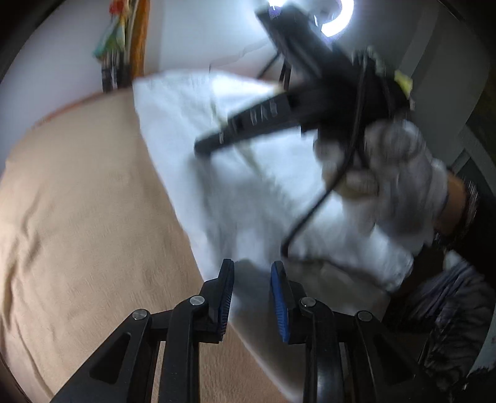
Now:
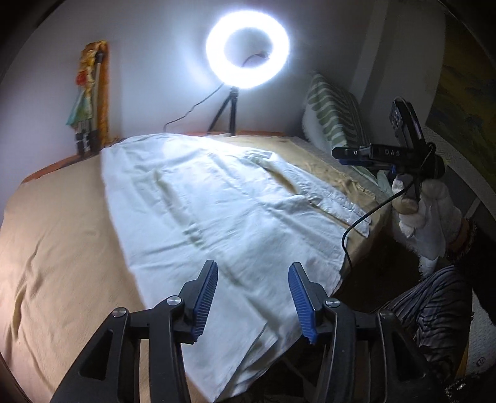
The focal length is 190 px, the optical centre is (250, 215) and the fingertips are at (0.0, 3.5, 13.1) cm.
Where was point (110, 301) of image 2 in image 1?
[143, 281]
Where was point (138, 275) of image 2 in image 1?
[191, 235]
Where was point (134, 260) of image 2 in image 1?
[184, 213]
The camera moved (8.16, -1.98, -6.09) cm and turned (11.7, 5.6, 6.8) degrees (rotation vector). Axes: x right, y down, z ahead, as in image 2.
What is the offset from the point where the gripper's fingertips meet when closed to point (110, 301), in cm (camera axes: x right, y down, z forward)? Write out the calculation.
Same point in image 1: (143, 281)
Lens distortion: too large to triangulate
Depth by eye ≈ 15.8 cm
Right of the camera ≈ -16.3 cm
Down from the camera ≈ 10.0 cm
From the fingertips = (right, down, depth) - fingertips = (-16.3, 10.0, 15.8) - (0.0, 3.5, 13.1) = (-16.3, 6.5, 2.7) cm
Between the fingers? no
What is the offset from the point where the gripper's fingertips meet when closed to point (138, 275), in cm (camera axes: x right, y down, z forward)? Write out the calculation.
Same point in image 1: (191, 235)
Lens distortion: too large to triangulate
Depth by eye ≈ 17.9 cm
Right of the camera ≈ -12.6 cm
Down from the camera ≈ 6.7 cm
From the fingertips = (right, down, depth) - fingertips = (-12.6, 6.7, 17.9) - (0.0, 3.5, 13.1) = (-12.6, 3.2, 4.8) cm
Between the fingers? no
